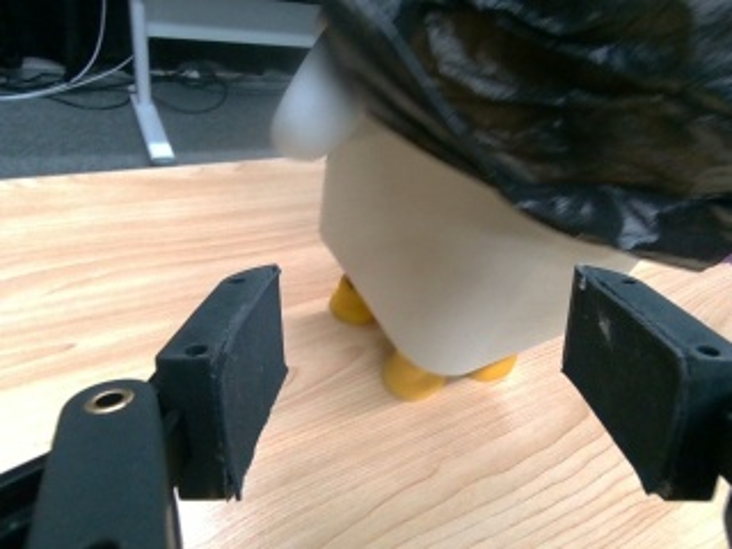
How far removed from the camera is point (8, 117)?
59.08 inches

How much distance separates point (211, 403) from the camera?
7.0 cm

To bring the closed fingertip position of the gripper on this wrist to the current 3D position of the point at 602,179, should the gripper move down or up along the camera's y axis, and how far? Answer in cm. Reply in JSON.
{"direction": "up", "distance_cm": 3.6}

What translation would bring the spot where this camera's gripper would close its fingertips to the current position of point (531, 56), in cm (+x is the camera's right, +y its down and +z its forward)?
(3.1, -6.5, 1.5)

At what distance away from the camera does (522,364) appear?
1.183 feet

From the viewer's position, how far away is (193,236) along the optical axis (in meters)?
0.383

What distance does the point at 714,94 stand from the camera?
0.120 metres

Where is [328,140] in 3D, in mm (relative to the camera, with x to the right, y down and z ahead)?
(-11, -38, 140)

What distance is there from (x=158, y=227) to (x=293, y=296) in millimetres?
119

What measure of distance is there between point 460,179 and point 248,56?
84.43 inches

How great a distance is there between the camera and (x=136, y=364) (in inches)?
11.56

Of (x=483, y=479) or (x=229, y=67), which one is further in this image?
(x=229, y=67)

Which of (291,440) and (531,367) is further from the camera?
(531,367)

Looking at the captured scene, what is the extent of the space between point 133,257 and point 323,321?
0.142 metres

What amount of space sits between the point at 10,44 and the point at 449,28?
2.070 metres

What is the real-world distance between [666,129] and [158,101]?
192.2 centimetres

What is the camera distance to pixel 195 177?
438 mm

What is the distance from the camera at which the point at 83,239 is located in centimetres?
35.6

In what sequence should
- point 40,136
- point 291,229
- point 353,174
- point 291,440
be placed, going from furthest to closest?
point 40,136 → point 291,229 → point 291,440 → point 353,174

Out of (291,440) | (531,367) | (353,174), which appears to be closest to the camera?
(353,174)

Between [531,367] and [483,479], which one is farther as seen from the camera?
[531,367]

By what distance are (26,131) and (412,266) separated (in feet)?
5.460

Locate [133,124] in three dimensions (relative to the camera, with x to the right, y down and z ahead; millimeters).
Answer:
(-757, -489, 1629)

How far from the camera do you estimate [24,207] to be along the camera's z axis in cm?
36.5

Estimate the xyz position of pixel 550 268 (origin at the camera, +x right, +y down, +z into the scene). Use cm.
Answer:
(7.9, -0.2, 21.2)

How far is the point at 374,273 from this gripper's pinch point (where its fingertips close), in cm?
14.2

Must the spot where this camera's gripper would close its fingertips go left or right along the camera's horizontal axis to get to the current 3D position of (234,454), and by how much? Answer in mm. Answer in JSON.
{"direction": "left", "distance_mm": 32}
